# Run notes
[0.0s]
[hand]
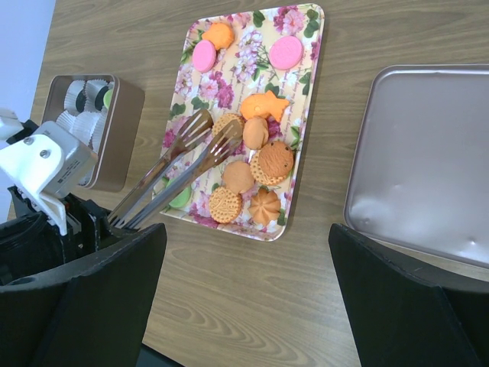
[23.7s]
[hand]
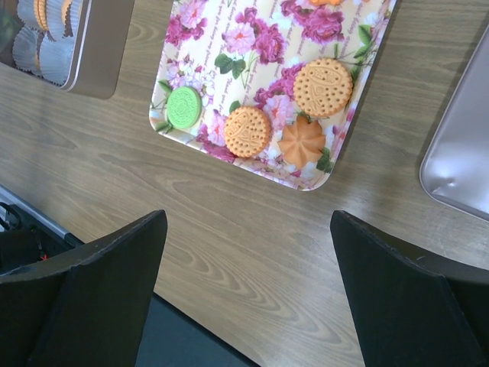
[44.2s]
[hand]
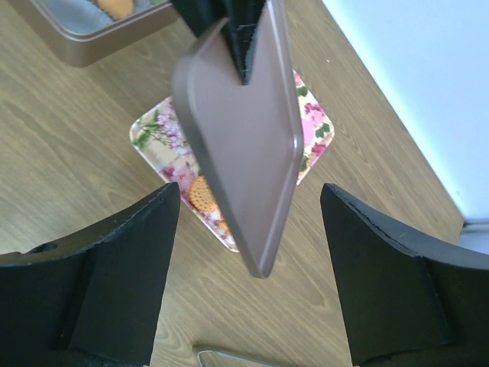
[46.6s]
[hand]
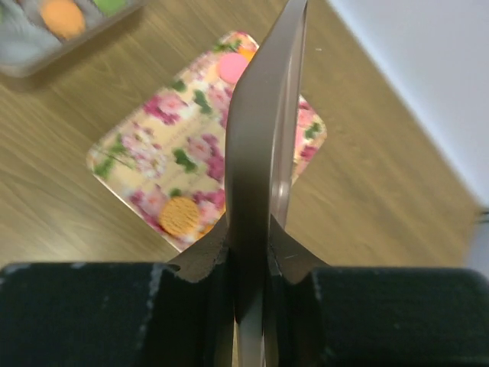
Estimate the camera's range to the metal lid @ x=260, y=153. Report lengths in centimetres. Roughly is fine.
That's 8cm.
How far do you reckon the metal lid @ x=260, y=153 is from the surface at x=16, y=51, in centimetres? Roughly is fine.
Just about 37cm.
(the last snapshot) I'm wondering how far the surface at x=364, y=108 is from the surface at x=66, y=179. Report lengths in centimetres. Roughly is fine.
They're about 50cm apart.
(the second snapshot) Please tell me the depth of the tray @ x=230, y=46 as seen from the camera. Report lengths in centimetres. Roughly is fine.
About 29cm from the camera.
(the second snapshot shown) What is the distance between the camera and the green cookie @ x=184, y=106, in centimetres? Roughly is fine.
I'd estimate 31cm.
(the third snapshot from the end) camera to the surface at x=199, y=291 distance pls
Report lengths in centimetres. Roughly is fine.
That's 34cm.
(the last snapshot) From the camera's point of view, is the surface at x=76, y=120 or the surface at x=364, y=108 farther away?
The surface at x=364, y=108 is farther.
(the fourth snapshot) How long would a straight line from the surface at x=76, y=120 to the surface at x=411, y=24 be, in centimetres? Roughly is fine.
It comes to 55cm.
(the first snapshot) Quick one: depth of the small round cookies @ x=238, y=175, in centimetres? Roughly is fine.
It's 37cm away.
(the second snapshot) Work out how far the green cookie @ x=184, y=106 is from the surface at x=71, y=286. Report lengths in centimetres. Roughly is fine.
That's roughly 26cm.
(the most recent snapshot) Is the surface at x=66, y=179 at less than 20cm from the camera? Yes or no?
no
